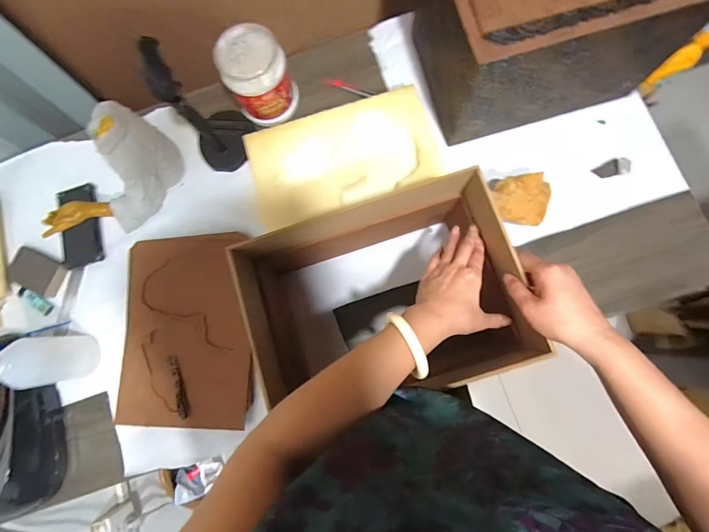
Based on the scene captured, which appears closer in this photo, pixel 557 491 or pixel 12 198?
pixel 557 491

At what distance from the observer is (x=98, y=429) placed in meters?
0.676

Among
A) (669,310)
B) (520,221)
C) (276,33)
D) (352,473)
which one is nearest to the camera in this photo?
(352,473)

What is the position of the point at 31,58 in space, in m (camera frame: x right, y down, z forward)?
(-0.744, -0.479, 0.820)

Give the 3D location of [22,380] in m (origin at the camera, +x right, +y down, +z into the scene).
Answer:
(-0.511, 0.176, 0.550)

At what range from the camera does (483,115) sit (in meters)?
0.592

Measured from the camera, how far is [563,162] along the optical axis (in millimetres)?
656

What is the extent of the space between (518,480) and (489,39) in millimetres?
498

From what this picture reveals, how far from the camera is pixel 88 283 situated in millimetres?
696

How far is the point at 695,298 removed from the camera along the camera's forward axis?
0.991 metres

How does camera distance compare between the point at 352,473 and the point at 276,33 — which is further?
the point at 276,33

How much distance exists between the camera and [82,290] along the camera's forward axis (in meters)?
0.694

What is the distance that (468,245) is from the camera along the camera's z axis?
498 millimetres

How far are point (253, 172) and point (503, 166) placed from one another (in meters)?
0.466

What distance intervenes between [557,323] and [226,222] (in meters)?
0.592

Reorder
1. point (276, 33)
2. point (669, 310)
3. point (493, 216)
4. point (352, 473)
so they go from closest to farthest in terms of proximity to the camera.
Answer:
point (352, 473), point (493, 216), point (276, 33), point (669, 310)

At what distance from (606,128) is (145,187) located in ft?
2.836

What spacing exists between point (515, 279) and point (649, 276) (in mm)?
399

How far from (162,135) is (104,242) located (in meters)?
0.240

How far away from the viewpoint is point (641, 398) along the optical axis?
12.41 inches

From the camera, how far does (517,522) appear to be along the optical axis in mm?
208

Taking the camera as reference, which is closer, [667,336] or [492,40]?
[492,40]

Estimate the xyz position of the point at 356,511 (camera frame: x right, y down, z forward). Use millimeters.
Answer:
(1, 144, 209)
